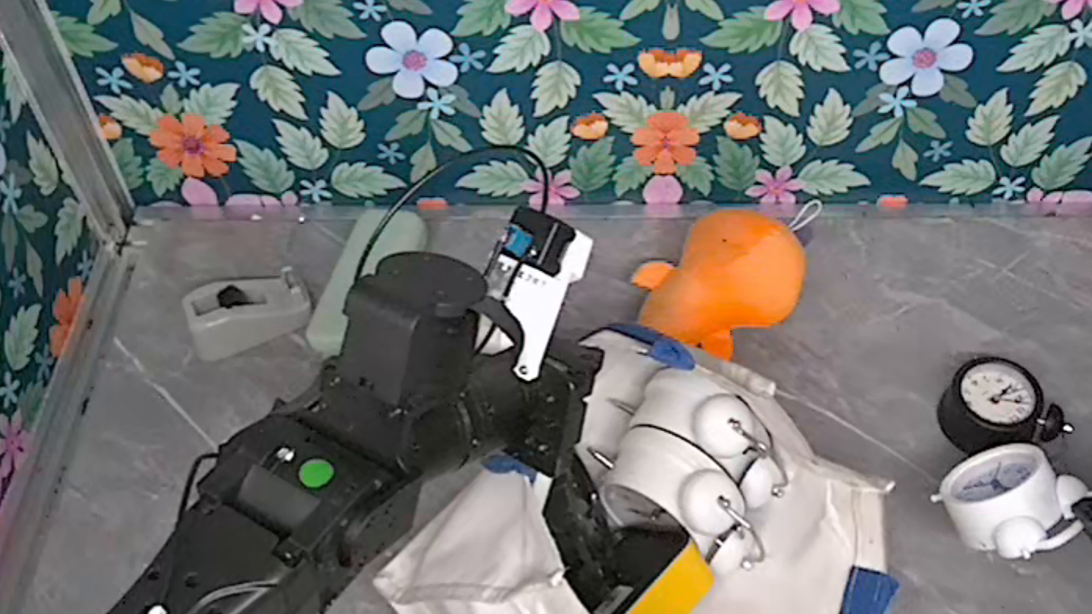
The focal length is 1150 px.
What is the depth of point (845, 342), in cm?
112.3
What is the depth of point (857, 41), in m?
1.11
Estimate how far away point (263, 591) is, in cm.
49.4
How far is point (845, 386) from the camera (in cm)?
109.7
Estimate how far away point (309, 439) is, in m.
0.55
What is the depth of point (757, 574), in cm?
91.2
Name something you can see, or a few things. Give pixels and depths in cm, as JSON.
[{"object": "small white grey device", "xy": [218, 323], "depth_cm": 109.2}]
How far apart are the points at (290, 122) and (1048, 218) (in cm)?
81.6
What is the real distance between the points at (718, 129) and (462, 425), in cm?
65.6
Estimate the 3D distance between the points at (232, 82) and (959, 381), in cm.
76.0
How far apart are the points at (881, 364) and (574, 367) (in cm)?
53.6
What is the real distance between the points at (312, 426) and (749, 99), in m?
0.70
